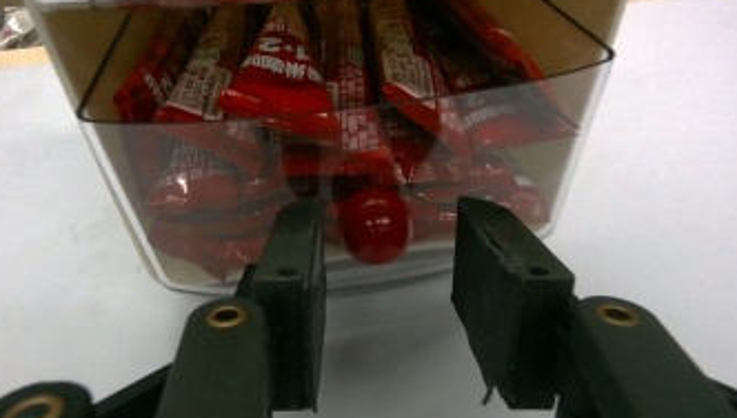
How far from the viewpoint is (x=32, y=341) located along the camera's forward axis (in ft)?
0.50

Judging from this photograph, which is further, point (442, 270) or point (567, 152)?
point (442, 270)

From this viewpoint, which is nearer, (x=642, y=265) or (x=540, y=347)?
(x=540, y=347)

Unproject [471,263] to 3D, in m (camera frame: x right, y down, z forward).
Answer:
(0.019, 0.010, 0.091)

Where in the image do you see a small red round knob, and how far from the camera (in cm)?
(374, 223), 9.0 cm

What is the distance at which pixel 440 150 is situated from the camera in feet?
0.33

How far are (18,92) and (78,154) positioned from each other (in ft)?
0.30

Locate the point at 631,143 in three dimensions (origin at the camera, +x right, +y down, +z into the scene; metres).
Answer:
(0.121, -0.030, 0.225)

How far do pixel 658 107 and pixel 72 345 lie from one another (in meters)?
0.28

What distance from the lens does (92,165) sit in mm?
221

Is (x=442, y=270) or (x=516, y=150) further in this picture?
(x=442, y=270)

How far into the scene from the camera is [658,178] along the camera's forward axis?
206 millimetres

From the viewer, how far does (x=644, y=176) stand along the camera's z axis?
207mm

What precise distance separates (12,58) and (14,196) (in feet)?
0.70

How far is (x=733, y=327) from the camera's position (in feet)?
0.51

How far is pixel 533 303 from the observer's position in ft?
0.24

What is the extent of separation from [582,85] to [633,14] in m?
0.27

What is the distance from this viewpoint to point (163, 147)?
95 mm
